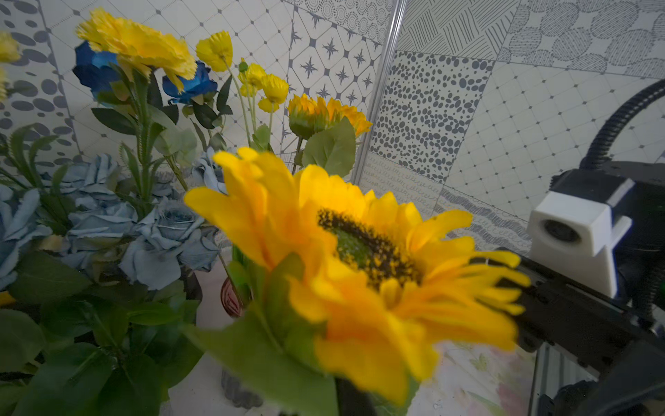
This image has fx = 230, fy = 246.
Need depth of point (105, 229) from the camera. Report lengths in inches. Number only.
8
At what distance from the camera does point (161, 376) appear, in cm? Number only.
22
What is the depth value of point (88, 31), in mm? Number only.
162
